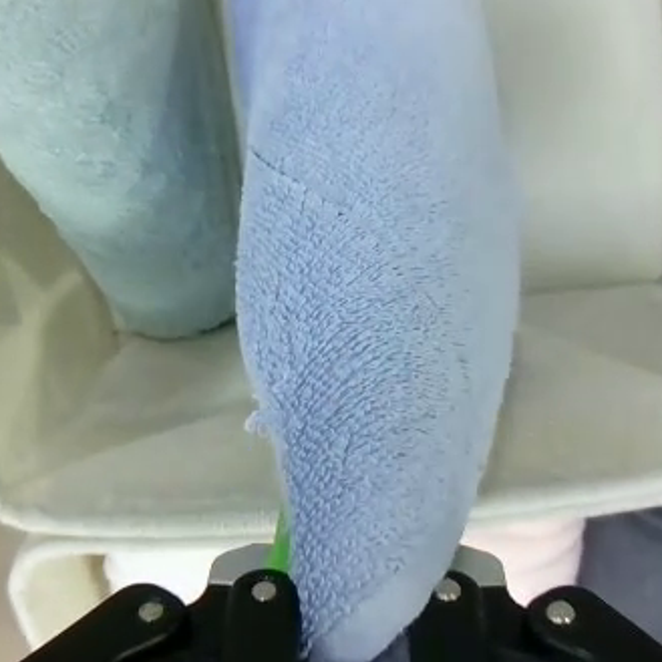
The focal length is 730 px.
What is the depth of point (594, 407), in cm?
22.4
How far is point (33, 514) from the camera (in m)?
0.211
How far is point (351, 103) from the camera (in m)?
0.146
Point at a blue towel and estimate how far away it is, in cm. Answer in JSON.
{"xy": [377, 272], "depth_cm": 12.9}
